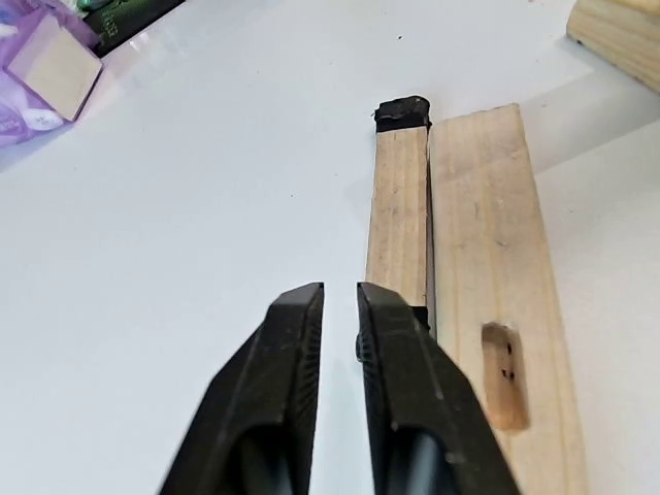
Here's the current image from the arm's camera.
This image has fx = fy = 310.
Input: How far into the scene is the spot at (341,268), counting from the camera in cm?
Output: 15.2
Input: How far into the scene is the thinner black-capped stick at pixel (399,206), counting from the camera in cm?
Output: 14.2
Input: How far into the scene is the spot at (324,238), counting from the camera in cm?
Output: 16.2
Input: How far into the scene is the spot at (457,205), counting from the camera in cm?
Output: 13.2
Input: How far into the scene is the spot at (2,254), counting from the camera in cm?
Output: 24.2
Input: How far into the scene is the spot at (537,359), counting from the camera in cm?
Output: 10.0
